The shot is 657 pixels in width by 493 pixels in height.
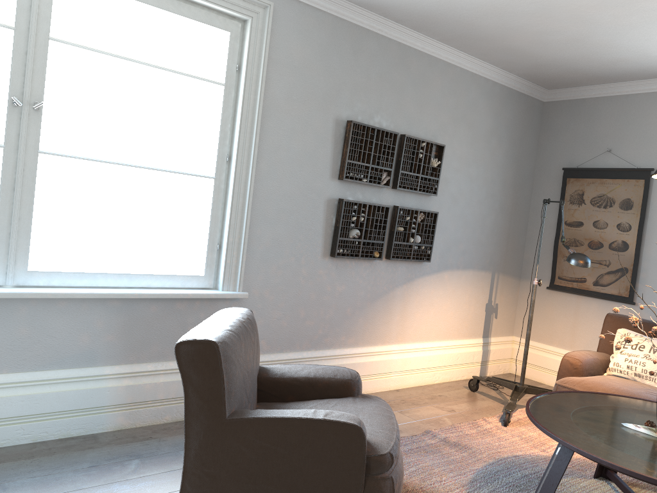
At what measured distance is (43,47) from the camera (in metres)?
2.78

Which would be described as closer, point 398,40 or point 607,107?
point 398,40

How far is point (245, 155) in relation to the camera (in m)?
3.48

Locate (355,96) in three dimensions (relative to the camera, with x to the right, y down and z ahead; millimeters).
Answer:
(188, -1029, 4007)

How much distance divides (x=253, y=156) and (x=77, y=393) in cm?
166

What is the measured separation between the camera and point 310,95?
3.77 metres

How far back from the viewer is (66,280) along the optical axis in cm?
296

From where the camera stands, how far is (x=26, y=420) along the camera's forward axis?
2.85 meters

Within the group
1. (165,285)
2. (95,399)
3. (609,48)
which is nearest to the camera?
(95,399)

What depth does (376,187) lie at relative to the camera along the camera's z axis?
4235 millimetres

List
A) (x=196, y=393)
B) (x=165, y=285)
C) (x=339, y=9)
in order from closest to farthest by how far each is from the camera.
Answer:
(x=196, y=393), (x=165, y=285), (x=339, y=9)

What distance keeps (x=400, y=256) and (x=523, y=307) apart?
1849mm

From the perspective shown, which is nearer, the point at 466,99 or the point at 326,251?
the point at 326,251

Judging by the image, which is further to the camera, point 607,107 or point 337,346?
point 607,107

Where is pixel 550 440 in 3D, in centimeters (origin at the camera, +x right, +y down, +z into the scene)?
(146, 129, 373)

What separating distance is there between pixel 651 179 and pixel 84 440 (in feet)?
15.0

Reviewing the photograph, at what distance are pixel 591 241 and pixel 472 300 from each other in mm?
1163

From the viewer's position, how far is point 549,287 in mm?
5294

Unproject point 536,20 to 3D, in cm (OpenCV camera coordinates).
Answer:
(136, -146, 373)

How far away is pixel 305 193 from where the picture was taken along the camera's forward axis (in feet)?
12.6

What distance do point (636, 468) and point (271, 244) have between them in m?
2.33

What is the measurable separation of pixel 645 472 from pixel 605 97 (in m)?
3.83

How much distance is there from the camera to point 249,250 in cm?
360
